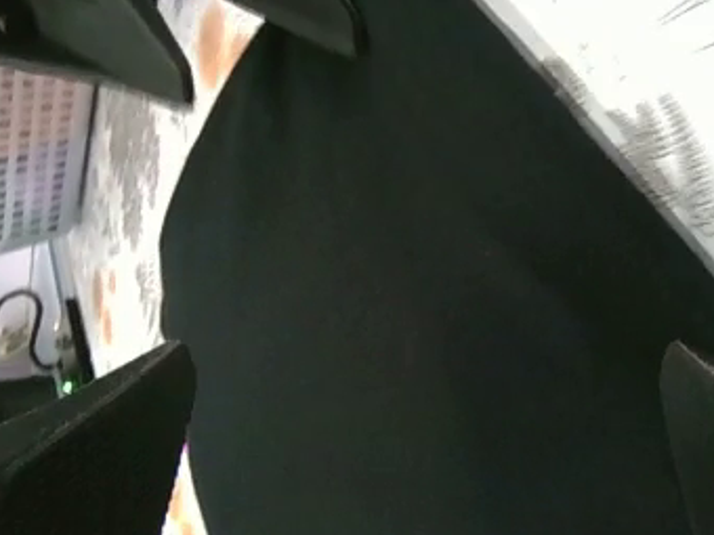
Of the spot at (656, 236) and the spot at (341, 28), which has the smaller depth?
1) the spot at (341, 28)
2) the spot at (656, 236)
2
depth from camera for the shirt seen at (435, 351)
1) 421 millimetres
2) 848 millimetres
3) 104 millimetres
4) 209 millimetres
4
Report the depth value at the spot at (563, 319).
1) 503 millimetres
2) 174 millimetres
3) 295 millimetres
2
